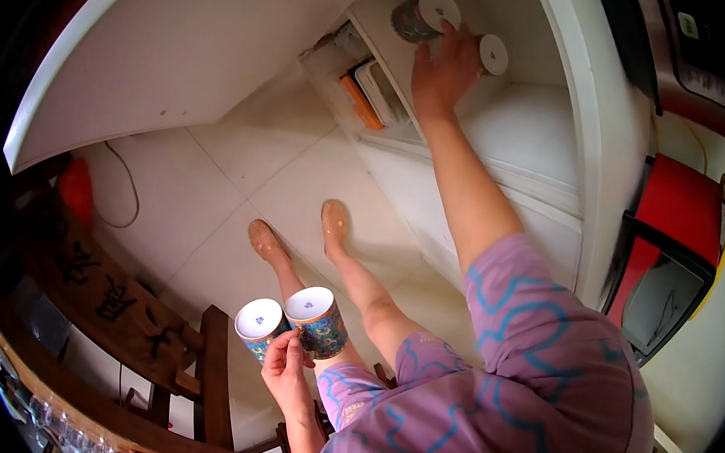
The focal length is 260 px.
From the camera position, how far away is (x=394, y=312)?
697mm

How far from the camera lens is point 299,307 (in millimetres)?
407

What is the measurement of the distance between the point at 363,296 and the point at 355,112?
1.888 feet

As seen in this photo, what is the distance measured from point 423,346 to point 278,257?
0.582 m

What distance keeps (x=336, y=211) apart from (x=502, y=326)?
32.08 inches

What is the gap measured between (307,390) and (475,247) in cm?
29.0

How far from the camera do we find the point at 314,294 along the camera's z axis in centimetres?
42.2

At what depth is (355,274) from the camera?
855 millimetres

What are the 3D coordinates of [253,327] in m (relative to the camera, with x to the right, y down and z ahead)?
(-0.175, 0.160, 0.374)

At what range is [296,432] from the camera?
0.903 ft

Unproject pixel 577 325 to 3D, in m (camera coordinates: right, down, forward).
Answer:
(0.158, 0.072, 0.135)

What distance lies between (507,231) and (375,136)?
587mm

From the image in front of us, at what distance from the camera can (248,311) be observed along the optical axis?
39.9 cm

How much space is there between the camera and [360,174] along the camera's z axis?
1.018 m

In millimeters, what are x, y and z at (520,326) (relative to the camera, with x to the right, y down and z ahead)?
(135, 86, 184)

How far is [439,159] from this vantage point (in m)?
0.330

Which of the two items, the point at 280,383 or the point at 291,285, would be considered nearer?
the point at 280,383

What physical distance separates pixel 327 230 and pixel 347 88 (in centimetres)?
50.6

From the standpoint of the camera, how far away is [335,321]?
0.397 meters
